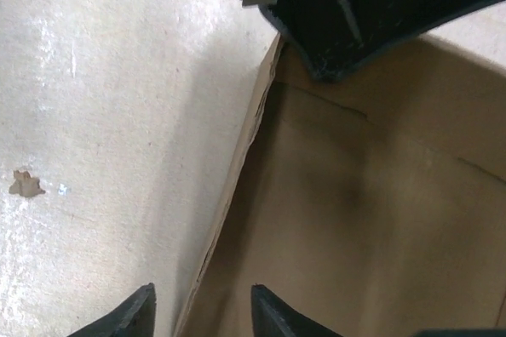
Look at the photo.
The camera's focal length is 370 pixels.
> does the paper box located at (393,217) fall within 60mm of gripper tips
no
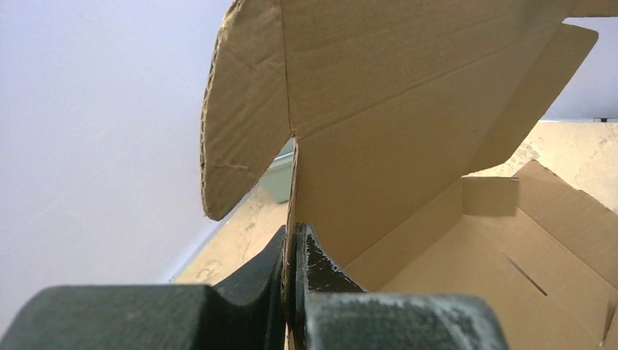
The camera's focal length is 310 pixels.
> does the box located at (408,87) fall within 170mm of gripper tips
yes
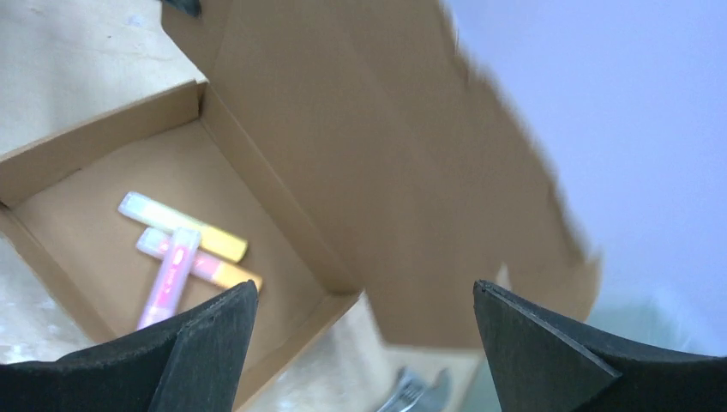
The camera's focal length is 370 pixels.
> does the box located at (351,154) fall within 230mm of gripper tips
yes
